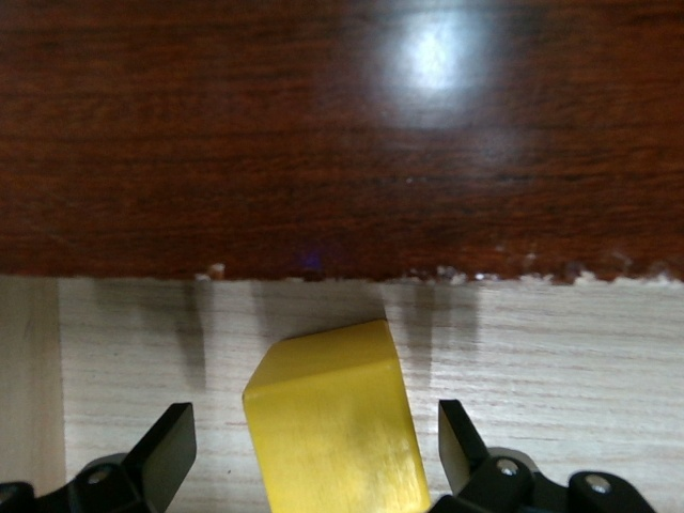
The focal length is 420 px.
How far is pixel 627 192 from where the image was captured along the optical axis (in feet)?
0.25

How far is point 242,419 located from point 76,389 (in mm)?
71

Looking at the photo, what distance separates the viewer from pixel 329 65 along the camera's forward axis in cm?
7.7

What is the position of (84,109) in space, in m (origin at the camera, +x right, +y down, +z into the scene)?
(-0.050, -0.029, 0.079)

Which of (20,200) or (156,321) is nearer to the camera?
(20,200)

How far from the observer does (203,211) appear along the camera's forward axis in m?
0.08

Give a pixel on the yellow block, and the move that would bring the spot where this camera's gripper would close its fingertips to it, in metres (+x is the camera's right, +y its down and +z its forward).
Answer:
(337, 429), offset (0.009, -0.009, -0.042)

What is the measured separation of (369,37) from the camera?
0.251ft

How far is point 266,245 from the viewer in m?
0.08

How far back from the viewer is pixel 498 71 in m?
0.08

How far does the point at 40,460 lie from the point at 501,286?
19.7cm

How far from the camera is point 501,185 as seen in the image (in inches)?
3.05

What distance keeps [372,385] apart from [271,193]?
69 millimetres

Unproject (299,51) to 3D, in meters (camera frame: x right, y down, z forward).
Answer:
(-0.008, -0.039, 0.077)

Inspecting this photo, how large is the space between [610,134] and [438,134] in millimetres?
32

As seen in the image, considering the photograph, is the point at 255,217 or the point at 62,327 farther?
the point at 62,327

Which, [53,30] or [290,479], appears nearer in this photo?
[53,30]

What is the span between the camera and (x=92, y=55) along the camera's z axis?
0.08 meters
